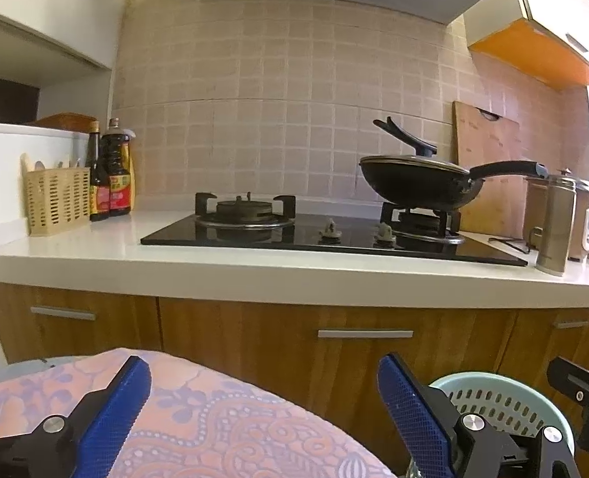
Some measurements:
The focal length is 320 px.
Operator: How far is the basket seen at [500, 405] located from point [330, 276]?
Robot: Straight line: 39.8 centimetres.
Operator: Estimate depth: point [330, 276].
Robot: Close to 40.0 centimetres.
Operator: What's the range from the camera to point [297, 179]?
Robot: Close to 97.0 centimetres.
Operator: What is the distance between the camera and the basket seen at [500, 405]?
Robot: The basket seen at [500, 405] sits about 40.9 centimetres away.
